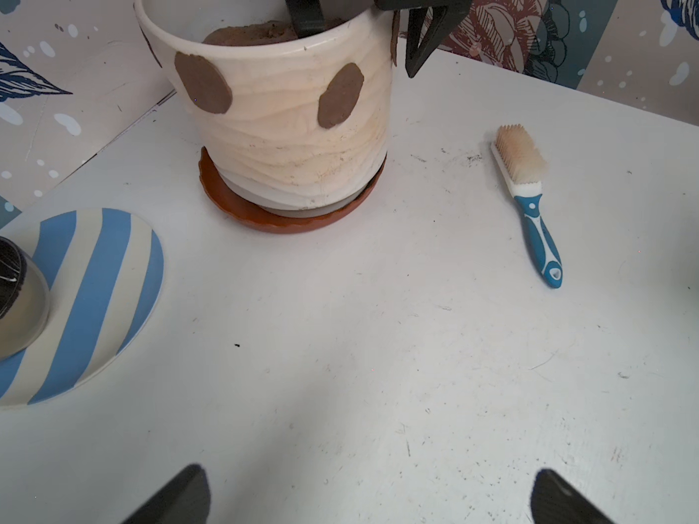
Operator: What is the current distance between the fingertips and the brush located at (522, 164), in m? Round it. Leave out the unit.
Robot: 0.36
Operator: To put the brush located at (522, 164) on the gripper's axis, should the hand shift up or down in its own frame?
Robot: up
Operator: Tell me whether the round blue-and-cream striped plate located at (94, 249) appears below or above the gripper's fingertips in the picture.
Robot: above
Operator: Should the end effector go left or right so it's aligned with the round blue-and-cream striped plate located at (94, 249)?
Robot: left
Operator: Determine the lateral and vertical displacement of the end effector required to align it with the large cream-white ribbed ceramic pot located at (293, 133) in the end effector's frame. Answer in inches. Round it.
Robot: left 2, then up 3
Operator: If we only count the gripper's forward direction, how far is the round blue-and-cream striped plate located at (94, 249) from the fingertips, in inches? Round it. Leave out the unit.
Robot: 11
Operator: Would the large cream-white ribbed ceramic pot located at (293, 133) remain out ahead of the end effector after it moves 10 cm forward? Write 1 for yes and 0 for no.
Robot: 1
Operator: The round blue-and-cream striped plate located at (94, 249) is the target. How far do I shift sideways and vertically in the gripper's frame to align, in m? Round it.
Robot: left 0.29, then down 0.04
